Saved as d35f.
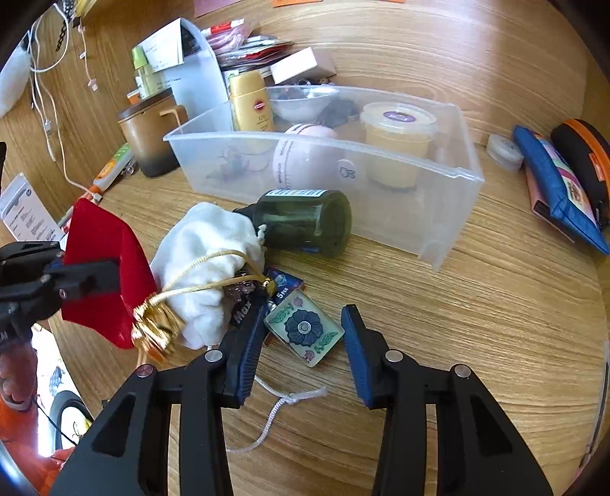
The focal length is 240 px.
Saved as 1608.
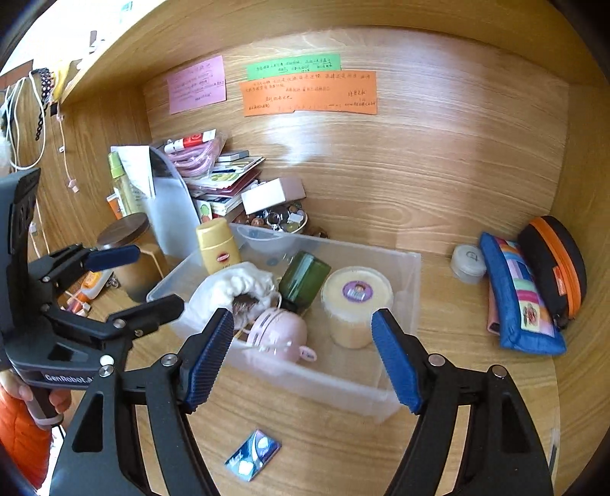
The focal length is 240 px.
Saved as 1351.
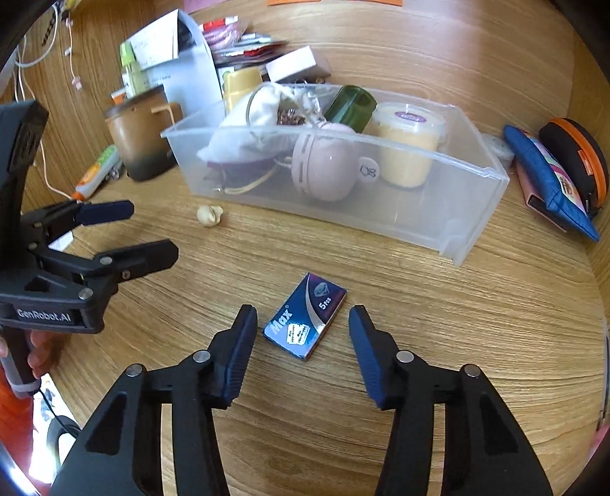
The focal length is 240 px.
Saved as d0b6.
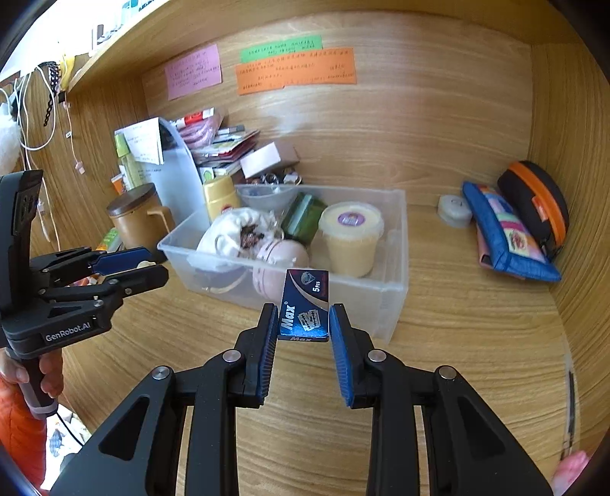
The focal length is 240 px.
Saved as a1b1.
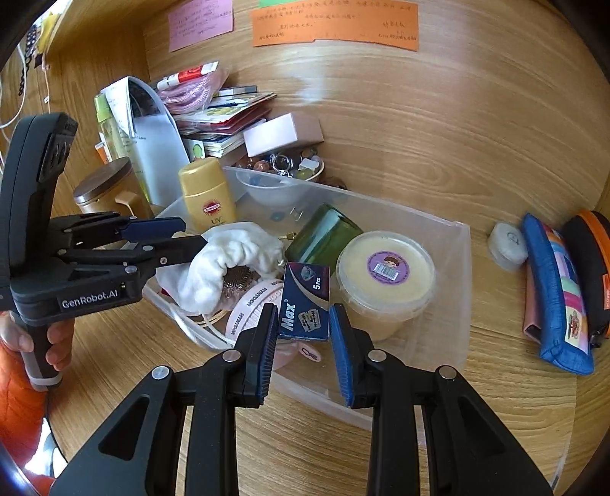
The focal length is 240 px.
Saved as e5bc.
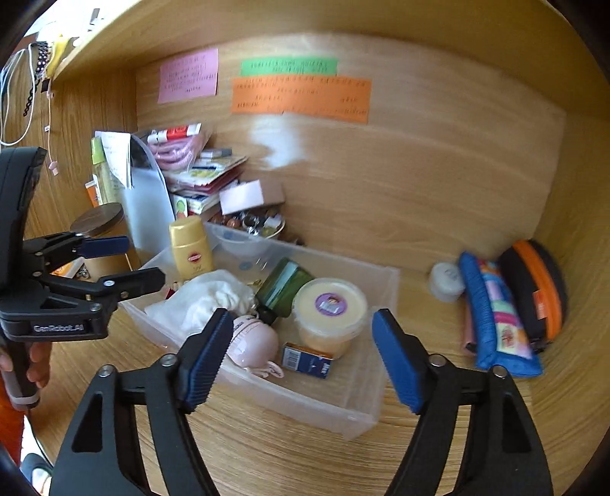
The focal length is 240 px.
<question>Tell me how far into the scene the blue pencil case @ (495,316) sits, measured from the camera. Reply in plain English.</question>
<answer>19.6cm, roughly.</answer>
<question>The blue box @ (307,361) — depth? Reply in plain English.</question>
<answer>That's 20.3cm.</answer>
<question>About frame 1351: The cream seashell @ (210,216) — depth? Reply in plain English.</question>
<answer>17.4cm, roughly.</answer>
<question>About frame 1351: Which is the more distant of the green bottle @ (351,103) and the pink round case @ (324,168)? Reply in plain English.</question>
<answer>That would be the green bottle.</answer>
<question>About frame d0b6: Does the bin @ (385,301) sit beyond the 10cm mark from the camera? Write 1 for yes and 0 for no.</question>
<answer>1</answer>
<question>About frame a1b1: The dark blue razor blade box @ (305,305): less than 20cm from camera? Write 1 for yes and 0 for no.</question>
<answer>1</answer>
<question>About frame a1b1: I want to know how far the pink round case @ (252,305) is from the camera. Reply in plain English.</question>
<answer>The pink round case @ (252,305) sits about 13.4cm away.</answer>
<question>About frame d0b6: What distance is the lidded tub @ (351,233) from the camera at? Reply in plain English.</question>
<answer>22.5cm, roughly.</answer>
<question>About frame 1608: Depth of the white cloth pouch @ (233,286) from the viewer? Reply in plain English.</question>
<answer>About 19.7cm from the camera.</answer>
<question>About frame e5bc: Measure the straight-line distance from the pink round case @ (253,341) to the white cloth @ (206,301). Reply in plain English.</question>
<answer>They're about 5.1cm apart.</answer>
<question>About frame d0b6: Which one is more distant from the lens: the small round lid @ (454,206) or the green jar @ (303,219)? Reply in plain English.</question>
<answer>Farther: the small round lid</answer>
